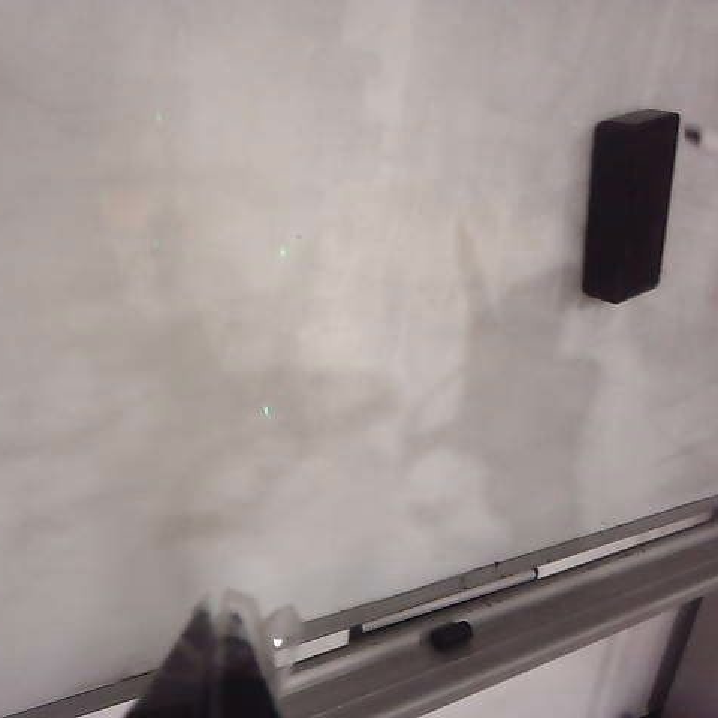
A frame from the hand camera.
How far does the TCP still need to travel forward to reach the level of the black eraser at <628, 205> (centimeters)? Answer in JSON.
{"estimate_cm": 30.3}

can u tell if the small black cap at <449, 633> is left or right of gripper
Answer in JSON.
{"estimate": "right"}

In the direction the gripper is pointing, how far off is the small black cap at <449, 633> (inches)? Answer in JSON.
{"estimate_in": 9.4}

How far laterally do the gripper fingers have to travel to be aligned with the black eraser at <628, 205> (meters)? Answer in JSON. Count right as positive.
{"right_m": 0.239}

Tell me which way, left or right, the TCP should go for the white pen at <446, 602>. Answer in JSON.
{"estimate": "right"}

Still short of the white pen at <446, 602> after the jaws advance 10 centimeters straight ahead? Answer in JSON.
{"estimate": true}

